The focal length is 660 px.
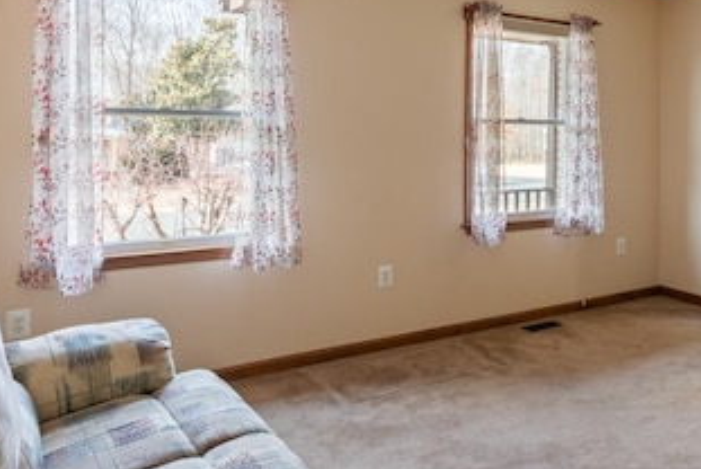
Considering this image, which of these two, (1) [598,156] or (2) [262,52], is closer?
(2) [262,52]

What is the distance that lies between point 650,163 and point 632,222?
0.52m

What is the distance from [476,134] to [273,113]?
1.33 meters

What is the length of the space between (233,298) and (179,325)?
28 cm

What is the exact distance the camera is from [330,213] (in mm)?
3907

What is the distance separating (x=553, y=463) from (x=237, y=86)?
2.40m

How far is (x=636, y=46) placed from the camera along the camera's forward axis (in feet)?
15.8

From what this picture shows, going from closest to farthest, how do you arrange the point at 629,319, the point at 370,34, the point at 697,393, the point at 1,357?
the point at 1,357, the point at 697,393, the point at 370,34, the point at 629,319

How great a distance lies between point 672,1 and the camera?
4.77 m

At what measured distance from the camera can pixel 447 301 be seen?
433 cm

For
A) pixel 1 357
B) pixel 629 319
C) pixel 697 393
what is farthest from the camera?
pixel 629 319

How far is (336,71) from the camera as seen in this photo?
12.5 ft

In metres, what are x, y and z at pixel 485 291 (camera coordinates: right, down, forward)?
(0.91, 0.38, 4.45)

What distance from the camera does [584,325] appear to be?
4.45 m

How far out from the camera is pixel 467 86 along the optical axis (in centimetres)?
417

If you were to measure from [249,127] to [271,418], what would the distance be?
141 centimetres

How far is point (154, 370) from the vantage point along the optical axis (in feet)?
7.97

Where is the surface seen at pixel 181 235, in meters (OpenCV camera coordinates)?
(-0.83, -0.02, 3.68)

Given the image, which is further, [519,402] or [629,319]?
[629,319]

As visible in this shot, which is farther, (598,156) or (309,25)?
(598,156)

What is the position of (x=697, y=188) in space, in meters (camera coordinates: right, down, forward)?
(2.70, -0.34, 4.78)

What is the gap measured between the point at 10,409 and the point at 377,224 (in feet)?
8.69

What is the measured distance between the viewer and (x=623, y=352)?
3.89m
